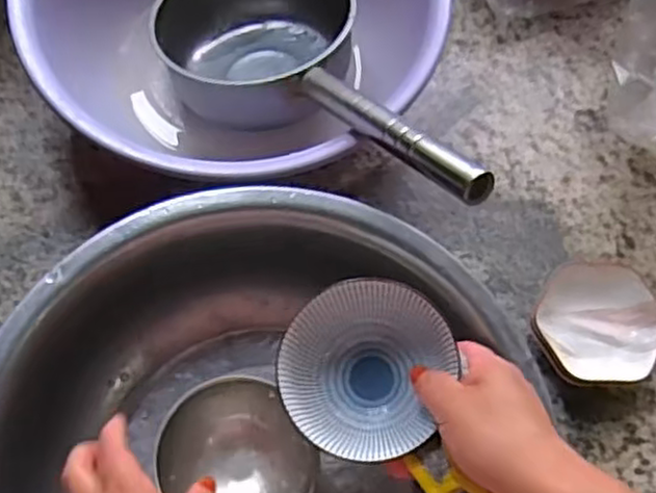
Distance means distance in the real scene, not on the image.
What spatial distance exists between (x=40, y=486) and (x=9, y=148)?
0.307 metres

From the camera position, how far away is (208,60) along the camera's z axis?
0.698 m

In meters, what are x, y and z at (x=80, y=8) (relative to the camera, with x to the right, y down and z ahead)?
(-0.210, -0.200, 0.644)

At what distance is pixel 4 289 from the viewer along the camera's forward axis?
611 millimetres

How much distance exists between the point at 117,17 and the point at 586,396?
1.722 ft

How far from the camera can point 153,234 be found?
1.719ft

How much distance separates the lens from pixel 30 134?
667mm

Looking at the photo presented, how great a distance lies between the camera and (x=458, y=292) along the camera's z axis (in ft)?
1.708

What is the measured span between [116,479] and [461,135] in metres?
0.431

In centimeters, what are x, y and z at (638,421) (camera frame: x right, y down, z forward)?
(25.1, 14.2, 59.9)

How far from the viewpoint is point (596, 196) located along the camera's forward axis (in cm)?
67.6

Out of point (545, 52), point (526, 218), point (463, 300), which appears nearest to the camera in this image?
point (463, 300)

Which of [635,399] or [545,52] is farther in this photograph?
[545,52]

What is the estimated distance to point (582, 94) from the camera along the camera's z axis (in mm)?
713

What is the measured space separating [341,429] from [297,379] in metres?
0.041

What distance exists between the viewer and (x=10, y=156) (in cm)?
65.8

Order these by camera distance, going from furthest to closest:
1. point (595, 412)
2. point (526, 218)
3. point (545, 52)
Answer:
point (545, 52), point (526, 218), point (595, 412)

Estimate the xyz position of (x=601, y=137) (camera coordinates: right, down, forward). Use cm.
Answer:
(25.0, -9.8, 69.8)

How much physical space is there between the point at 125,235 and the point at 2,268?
0.535 ft

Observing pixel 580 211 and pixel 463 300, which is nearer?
pixel 463 300

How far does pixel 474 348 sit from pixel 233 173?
222 mm

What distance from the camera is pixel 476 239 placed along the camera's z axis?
65.1cm

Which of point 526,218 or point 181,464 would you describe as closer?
point 181,464
